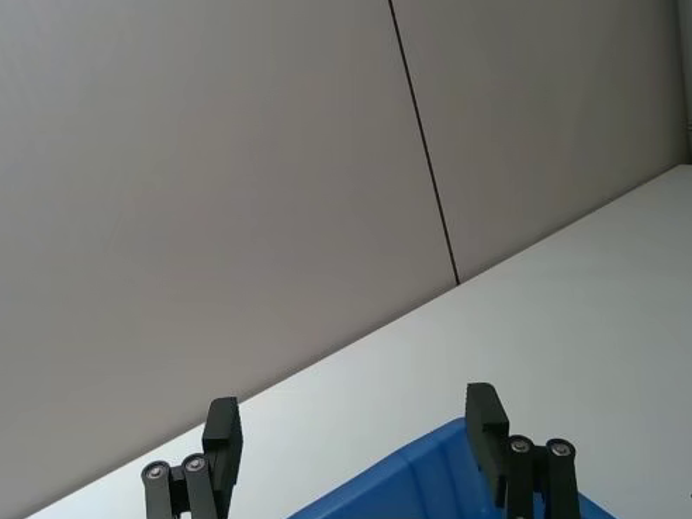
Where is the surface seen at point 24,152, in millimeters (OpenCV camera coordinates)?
(-261, -86, 432)

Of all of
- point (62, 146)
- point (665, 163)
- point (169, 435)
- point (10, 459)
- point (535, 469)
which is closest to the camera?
point (535, 469)

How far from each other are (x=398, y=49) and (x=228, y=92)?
190 millimetres

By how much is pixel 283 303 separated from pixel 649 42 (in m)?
0.604

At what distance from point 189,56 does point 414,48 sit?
0.785ft

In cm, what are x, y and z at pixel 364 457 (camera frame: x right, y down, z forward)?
(1.5, 15.7, 45.1)

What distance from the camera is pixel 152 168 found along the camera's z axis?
1.579 feet

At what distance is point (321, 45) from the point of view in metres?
0.529

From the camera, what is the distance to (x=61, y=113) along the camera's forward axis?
0.438 metres

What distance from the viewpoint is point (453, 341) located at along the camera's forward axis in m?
0.565

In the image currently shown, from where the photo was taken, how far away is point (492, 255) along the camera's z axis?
2.275ft

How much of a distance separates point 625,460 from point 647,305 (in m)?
0.199

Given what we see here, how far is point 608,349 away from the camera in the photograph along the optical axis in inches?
19.37

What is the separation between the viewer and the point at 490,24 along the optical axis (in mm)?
615

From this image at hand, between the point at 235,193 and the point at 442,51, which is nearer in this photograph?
the point at 235,193

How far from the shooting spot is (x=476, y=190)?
658 mm

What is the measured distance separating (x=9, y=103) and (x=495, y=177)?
0.512 meters

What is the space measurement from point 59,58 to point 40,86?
2.8cm

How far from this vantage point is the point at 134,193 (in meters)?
0.479

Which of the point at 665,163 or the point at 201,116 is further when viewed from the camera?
the point at 665,163

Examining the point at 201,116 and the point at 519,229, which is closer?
the point at 201,116

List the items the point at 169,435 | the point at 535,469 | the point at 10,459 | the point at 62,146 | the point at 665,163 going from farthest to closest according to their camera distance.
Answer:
the point at 665,163 → the point at 169,435 → the point at 10,459 → the point at 62,146 → the point at 535,469

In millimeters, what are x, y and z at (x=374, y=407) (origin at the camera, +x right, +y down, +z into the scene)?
(25, 130, 503)
